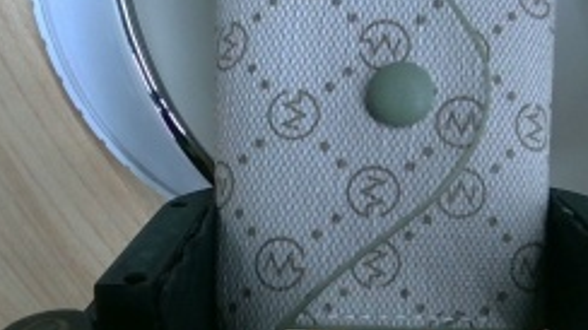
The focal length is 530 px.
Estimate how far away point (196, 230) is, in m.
0.082
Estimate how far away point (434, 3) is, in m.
0.083
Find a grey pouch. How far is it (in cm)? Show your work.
Location: (386, 119)
Edge pixels: (220, 131), (548, 131)
Size in pixels = 548 - 220 = 328 px
Real size ≈ 5.3 cm
Depth = focal length × real size / size in pixels = 530 × 5.3 / 328 = 8.6 cm
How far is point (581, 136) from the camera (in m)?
0.126
